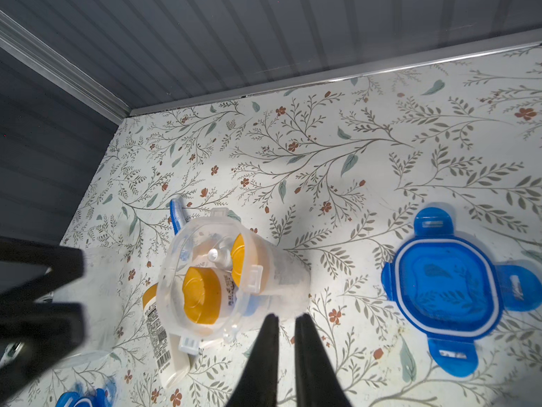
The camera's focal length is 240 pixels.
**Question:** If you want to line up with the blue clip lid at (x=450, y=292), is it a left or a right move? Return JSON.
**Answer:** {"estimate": "right"}

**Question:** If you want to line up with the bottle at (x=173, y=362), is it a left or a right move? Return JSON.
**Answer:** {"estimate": "left"}

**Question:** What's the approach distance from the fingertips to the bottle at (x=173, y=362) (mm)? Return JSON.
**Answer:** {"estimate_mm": 100}

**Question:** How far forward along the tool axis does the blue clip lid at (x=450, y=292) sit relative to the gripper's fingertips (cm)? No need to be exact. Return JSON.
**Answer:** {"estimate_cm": 9}

